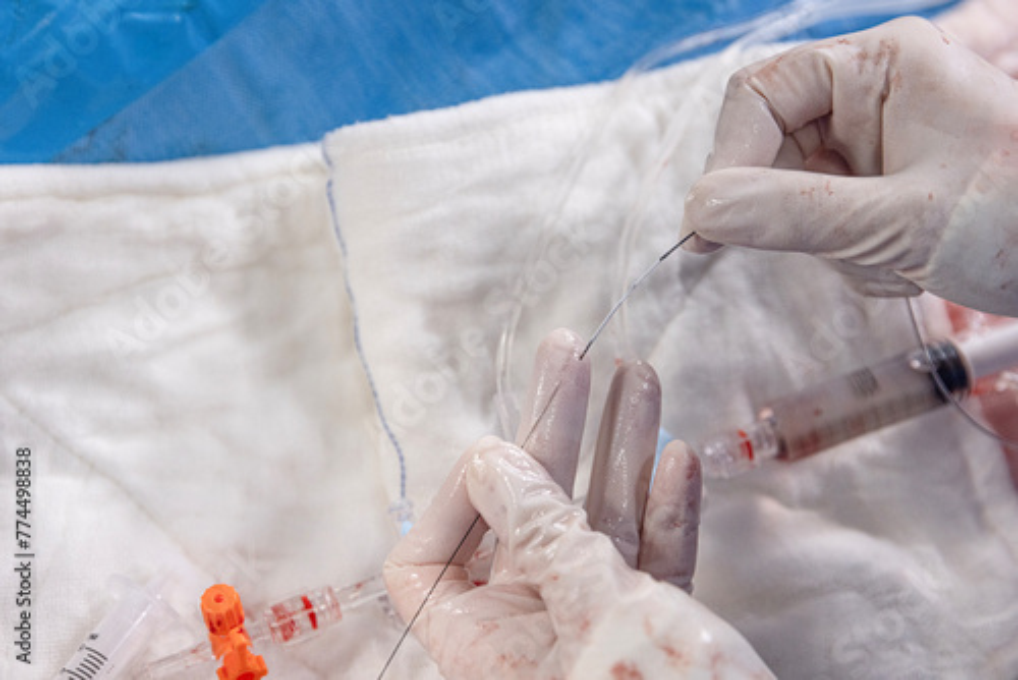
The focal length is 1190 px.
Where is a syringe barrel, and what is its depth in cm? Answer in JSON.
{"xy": [866, 400], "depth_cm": 38.0}
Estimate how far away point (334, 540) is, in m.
0.374
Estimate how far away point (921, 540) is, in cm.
37.7
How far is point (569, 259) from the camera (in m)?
0.393
